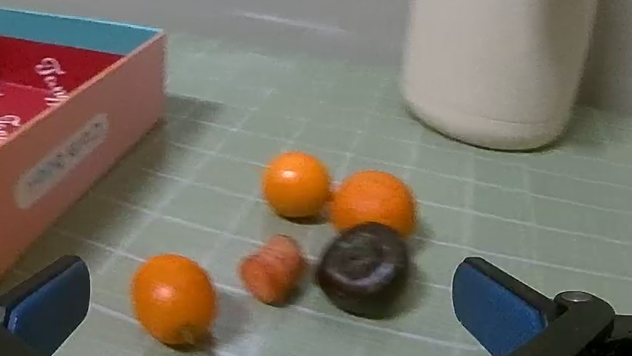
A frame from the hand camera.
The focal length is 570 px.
Q: The orange seen at (170,287) — depth?
A: 188 mm
Q: What width must the gripper clear to close on the orange seen at (170,287)?
A: 30 mm
Q: The orange seen at (170,287) and the dark round fruit seen at (362,273): distance?
A: 74 mm
Q: Compute the depth of the dark round fruit seen at (362,273) in camera coordinates.
A: 212 mm
